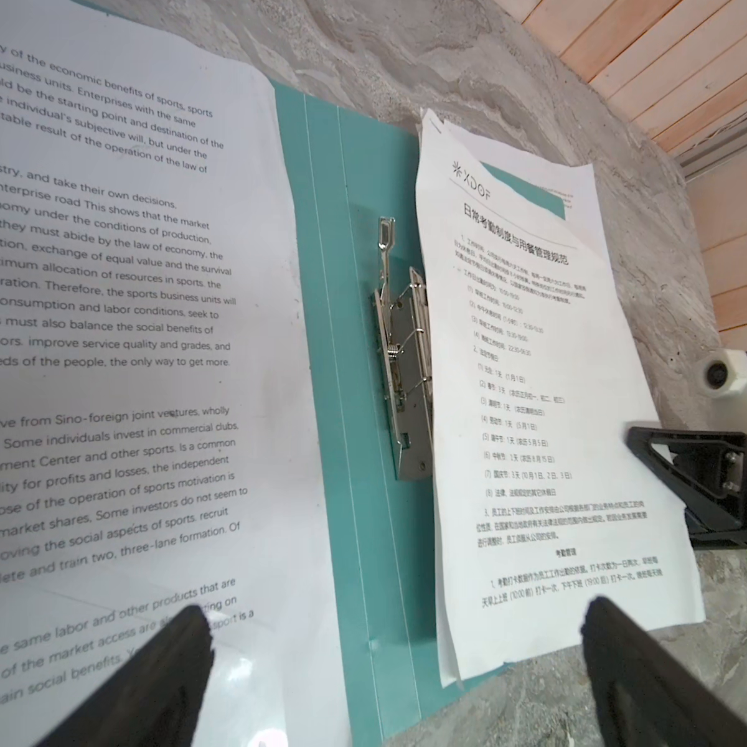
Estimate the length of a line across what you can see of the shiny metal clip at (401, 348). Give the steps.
Real size ≈ 2.6 cm
Endpoints: (381, 351), (429, 346)
Size in pixels = √((429 − 381)² + (351 − 346)²) = 48 px
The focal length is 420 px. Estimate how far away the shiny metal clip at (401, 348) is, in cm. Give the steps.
Depth = focal length × real size ÷ size in pixels = 420 × 2.6 ÷ 48 = 22.8 cm
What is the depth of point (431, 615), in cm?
21.8
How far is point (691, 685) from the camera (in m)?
0.067
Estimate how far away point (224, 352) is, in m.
0.181
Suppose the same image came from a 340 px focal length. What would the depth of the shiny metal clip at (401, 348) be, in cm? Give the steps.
Depth = focal length × real size ÷ size in pixels = 340 × 2.6 ÷ 48 = 18.4 cm
